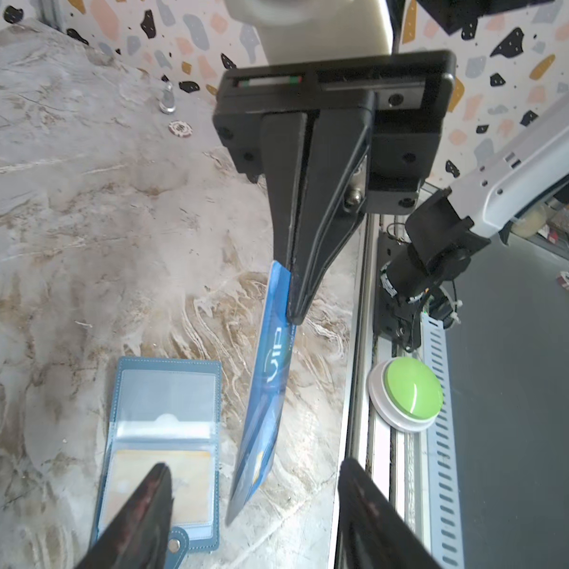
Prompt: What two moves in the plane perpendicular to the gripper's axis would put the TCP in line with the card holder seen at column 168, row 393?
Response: 8.5 cm to the left and 13.6 cm down.

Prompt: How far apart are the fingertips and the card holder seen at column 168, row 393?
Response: 24.1 cm.

